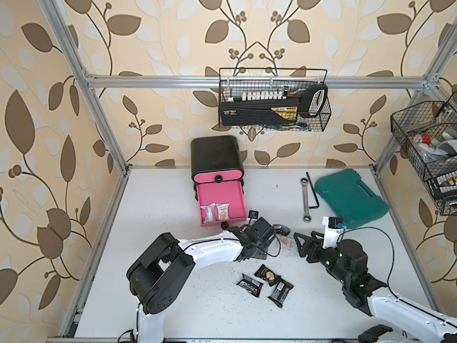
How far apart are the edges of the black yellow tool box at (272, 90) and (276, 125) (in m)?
0.109
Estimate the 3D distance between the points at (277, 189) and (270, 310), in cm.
50.8
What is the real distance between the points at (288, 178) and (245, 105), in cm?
47.8
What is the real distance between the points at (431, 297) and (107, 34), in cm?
136.8
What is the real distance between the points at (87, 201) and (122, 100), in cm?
40.2
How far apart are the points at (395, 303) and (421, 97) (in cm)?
76.7
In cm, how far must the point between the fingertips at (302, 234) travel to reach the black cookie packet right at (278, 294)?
20.7
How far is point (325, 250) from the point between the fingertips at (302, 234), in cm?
11.0
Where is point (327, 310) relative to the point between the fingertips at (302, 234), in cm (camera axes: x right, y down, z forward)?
7.5, 23.9, -1.0
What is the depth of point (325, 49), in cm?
86.0
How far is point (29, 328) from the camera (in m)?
0.719
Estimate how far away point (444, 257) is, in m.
0.881
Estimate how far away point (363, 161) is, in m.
1.243
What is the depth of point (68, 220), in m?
0.886
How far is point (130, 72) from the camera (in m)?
0.932
